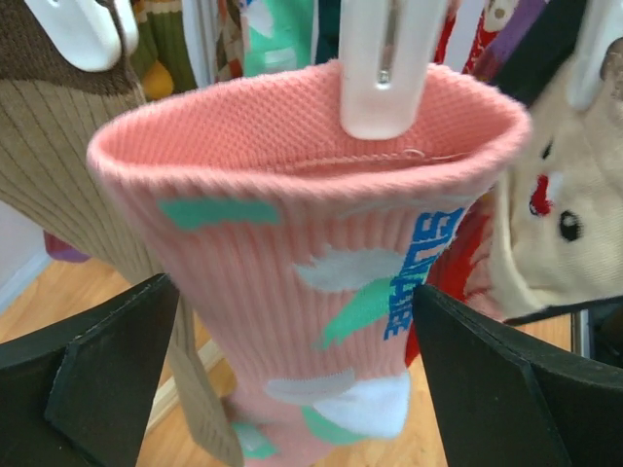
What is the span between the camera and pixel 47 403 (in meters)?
0.072

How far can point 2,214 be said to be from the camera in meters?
0.506

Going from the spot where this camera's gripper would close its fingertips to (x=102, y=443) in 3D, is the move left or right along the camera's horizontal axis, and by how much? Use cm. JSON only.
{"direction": "left", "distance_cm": 4.1}

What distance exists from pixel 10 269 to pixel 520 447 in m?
0.635

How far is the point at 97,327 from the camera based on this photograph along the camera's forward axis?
0.304 feet

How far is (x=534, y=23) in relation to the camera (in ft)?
0.480

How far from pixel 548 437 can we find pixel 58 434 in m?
0.087

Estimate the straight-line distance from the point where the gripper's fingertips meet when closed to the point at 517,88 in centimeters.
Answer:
10.9

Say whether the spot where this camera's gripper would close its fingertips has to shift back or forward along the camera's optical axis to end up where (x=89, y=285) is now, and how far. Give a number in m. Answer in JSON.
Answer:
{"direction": "forward", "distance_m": 0.416}

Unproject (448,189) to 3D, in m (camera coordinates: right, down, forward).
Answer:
(0.030, -0.010, 0.094)

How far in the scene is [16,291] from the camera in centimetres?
54.7

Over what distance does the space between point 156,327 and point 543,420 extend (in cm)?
10.3

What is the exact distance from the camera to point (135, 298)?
116 millimetres

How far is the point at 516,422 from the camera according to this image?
3.15 inches

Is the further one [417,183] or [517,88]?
[517,88]

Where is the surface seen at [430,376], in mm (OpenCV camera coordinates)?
(36, 43, 129)

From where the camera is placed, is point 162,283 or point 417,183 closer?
point 417,183

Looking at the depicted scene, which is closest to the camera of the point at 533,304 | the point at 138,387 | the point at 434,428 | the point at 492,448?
the point at 492,448

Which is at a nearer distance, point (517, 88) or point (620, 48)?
point (620, 48)

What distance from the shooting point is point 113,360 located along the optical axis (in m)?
0.098

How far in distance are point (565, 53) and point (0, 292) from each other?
0.645 m

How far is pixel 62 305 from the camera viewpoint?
0.542 m

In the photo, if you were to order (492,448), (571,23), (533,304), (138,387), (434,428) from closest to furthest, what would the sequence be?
(492,448) < (138,387) < (571,23) < (533,304) < (434,428)

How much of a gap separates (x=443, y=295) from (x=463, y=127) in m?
0.049

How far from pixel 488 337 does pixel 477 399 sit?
15 millimetres

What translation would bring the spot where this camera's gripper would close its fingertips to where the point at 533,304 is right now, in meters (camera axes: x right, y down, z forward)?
(0.093, 0.007, 0.016)

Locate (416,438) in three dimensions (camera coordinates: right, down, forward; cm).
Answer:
(11.6, 22.9, 46.9)
